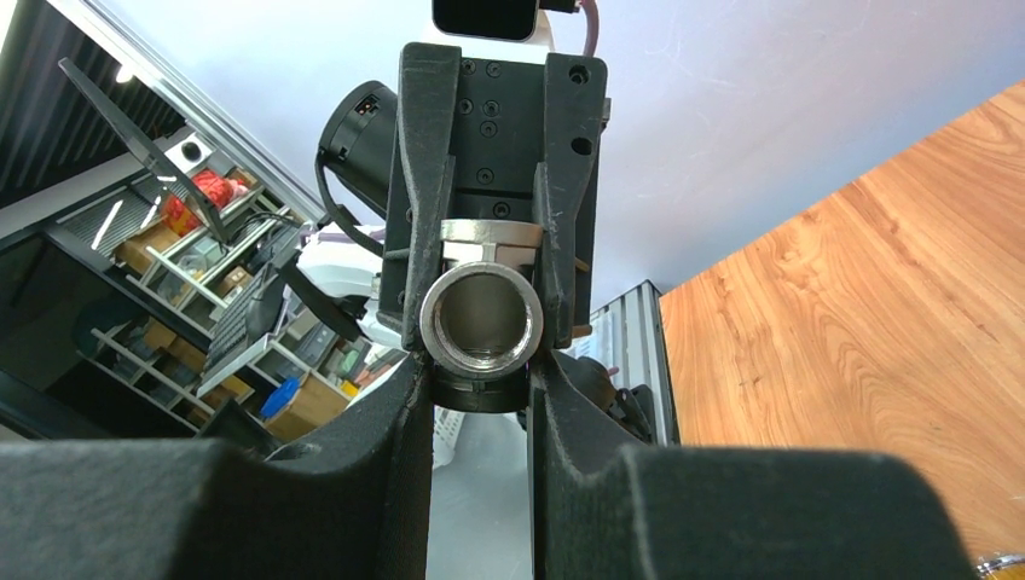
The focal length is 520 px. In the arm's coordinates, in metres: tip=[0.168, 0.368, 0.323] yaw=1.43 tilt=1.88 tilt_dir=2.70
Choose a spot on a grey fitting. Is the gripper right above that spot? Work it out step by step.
Grey fitting: pixel (481, 319)
Spot straight below the gripper: (487, 355)
Offset right in the picture ≈ 0.014 m
Offset up in the picture ≈ -0.018 m (measured in the arm's xy plane; from this camera angle, the point appears above the landing spot)
Picture right, in the arm's axes = (cos(yaw), sin(yaw)) = (cos(1.43), sin(1.43)) = (0.140, 0.990)
Picture up, in the arm's axes = (-sin(yaw), cos(yaw)) = (-0.990, 0.140)
Move = offset right · picture right + offset up · picture up = 0.014 · (0.140, 0.990) + (-0.018) · (-0.990, 0.140) = (0.020, 0.011) m
Goal = tip + move = (0.168, 0.368) + (0.020, 0.011) = (0.188, 0.379) m
Length of the move = √(0.020² + 0.011²) = 0.023 m
Lined up (within 0.02 m)? 0.023 ≥ 0.02, so no
